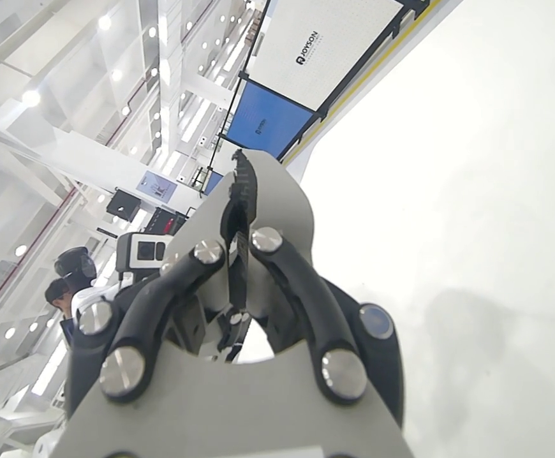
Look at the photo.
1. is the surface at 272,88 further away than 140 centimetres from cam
yes
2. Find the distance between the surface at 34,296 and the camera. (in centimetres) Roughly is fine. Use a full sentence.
Relative to the camera, the surface at 34,296 sits at a depth of 727 centimetres.
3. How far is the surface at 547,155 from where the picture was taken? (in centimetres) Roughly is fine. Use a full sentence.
The z-distance from the camera to the surface at 547,155 is 21 centimetres.
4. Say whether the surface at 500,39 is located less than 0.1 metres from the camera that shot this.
no
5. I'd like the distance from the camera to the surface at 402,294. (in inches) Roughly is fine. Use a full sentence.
The camera is separated from the surface at 402,294 by 11 inches.
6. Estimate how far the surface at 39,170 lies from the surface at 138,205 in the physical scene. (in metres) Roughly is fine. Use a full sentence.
The direct distance between the surface at 138,205 and the surface at 39,170 works out to 2.69 metres.
